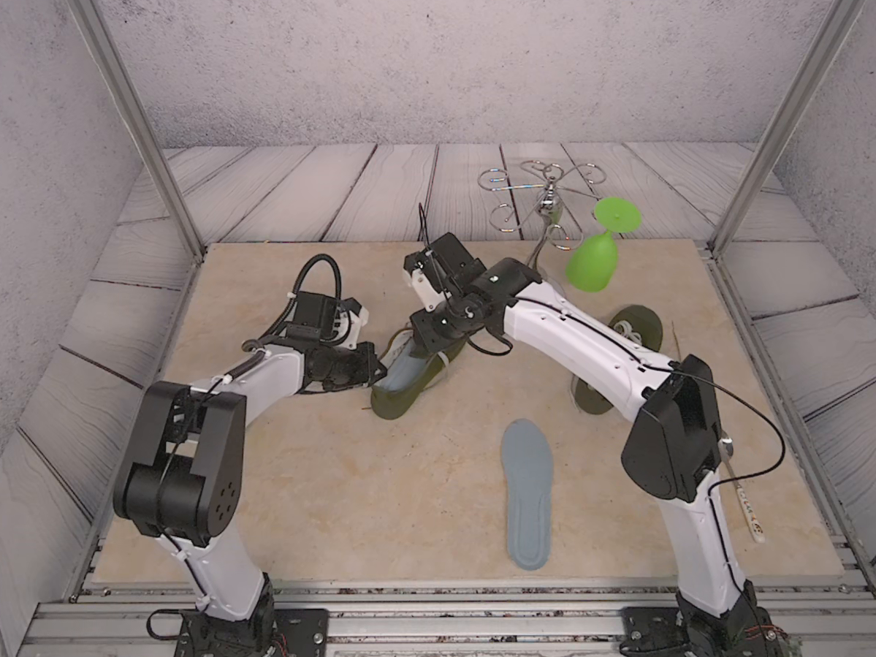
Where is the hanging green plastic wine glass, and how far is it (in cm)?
(592, 261), 96.0 cm
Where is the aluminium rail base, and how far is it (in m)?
(438, 628), 0.763 m
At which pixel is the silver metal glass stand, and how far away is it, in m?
(540, 194), 0.926 m
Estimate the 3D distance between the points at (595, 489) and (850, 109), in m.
0.731
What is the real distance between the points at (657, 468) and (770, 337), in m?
0.732
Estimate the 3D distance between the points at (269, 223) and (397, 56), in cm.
48.4
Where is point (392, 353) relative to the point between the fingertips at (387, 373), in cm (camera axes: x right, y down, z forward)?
0.7, -3.2, 2.0
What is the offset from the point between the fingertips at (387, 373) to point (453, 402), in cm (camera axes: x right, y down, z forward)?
11.5, 5.8, 3.6
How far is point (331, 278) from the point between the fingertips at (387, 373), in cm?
19.9
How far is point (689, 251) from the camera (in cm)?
123.8
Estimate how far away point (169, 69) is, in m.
0.960
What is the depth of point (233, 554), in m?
0.586
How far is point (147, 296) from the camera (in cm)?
106.6
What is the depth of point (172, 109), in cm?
101.7
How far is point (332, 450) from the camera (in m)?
0.931
